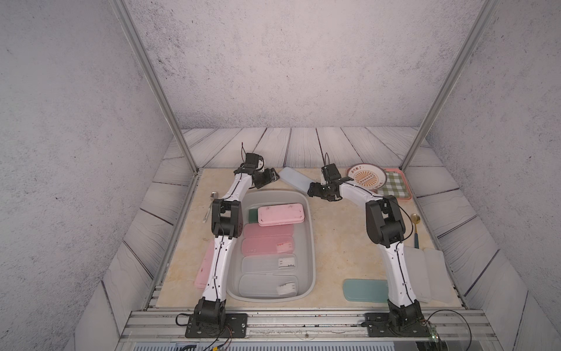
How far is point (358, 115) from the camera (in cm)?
103.0
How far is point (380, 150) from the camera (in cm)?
118.6
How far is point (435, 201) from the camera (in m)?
1.017
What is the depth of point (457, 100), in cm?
87.7
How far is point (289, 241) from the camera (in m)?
0.936
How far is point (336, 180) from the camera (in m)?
0.844
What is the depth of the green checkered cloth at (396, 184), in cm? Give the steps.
True size: about 10.8 cm
Endpoints: (385, 184), (406, 184)
Apparent size = 406 - 385 = 21 px
Focal length: about 220 px
Distance from the camera = focal length * true size / apparent size = 220 * 10.8 / 21 = 113.1 cm
